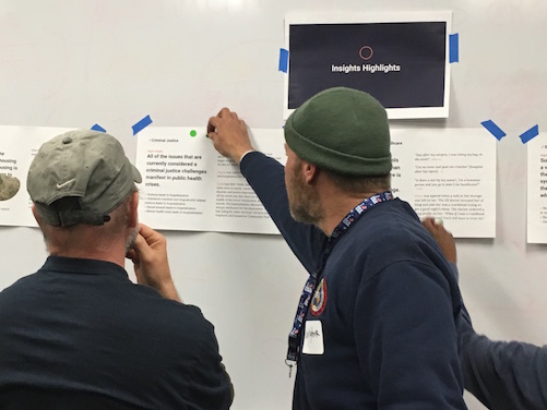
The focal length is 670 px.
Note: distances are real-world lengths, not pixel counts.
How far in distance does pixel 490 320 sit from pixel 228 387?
2.71ft

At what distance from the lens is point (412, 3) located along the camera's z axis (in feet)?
5.63

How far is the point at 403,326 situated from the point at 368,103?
0.45 meters

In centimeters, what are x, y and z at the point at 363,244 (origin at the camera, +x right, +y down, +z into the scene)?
(16, 7, 119)

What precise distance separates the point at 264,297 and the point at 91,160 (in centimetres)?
79

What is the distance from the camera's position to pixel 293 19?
1754mm

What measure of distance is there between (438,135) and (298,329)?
26.0 inches

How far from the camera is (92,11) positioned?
1835 millimetres

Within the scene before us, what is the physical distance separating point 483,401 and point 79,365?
31.9 inches

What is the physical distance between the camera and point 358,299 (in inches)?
46.1

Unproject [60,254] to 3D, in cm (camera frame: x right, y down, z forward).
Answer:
(-36, 8, 112)

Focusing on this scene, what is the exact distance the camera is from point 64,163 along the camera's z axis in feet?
3.57

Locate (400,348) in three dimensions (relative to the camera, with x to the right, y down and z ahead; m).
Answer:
(0.21, 0.24, 1.11)

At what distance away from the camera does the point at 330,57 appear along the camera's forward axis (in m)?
1.73

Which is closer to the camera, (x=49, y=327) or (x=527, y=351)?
(x=49, y=327)

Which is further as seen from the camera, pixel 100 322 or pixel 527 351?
pixel 527 351

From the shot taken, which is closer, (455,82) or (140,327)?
(140,327)

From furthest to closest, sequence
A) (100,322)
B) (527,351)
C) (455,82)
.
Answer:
(455,82) > (527,351) > (100,322)

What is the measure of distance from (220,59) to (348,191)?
2.14 ft

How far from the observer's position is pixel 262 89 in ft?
5.78

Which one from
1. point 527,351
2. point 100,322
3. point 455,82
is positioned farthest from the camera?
point 455,82

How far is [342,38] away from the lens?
1725mm

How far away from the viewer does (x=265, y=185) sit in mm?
1647
